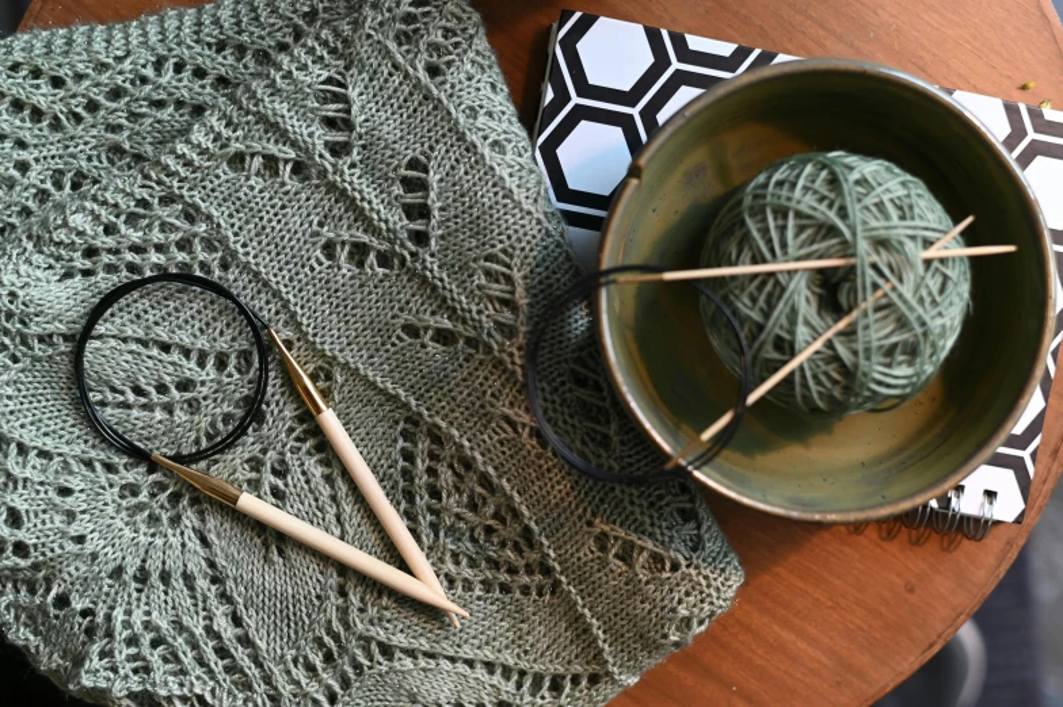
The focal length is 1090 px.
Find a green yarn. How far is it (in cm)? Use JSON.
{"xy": [826, 295], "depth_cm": 34.6}
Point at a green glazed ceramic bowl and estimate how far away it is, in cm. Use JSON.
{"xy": [774, 434], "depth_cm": 38.6}
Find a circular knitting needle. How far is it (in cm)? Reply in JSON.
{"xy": [312, 535], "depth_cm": 40.1}
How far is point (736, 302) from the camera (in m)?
0.348
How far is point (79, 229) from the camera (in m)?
0.405
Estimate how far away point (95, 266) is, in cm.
40.8
